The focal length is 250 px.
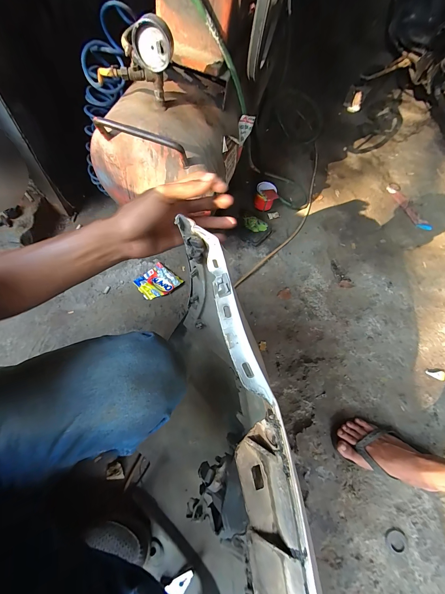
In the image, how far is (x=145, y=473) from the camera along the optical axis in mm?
564

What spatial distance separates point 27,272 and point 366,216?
1092mm

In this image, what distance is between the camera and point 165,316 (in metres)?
0.755

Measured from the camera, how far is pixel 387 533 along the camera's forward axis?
1.768 ft

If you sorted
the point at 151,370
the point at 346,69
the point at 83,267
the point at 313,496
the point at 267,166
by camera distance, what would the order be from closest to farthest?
1. the point at 151,370
2. the point at 83,267
3. the point at 313,496
4. the point at 267,166
5. the point at 346,69

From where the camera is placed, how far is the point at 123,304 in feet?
2.469

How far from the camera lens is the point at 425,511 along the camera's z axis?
1.836ft

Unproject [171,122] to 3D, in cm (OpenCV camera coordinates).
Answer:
(-9.4, -32.5, 46.4)

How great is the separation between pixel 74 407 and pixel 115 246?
0.183 meters

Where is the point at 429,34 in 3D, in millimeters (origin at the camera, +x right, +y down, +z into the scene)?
(940, -1191, 1135)

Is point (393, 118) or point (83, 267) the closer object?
point (83, 267)

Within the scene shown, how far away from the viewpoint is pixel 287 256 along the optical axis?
85.4 centimetres

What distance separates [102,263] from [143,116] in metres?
0.321

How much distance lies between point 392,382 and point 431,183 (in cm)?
94.0

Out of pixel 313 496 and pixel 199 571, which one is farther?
pixel 313 496

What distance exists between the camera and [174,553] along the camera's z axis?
0.492 m

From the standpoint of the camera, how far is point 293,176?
40.10 inches

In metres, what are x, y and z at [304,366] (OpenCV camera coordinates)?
(0.225, 0.192, 0.689)

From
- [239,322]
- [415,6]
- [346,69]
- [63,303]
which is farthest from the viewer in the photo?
[346,69]

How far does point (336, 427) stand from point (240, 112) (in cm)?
79.4

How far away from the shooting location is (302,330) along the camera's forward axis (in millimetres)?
749

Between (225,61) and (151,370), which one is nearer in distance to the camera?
(151,370)

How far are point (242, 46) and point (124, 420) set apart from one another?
2.410 feet
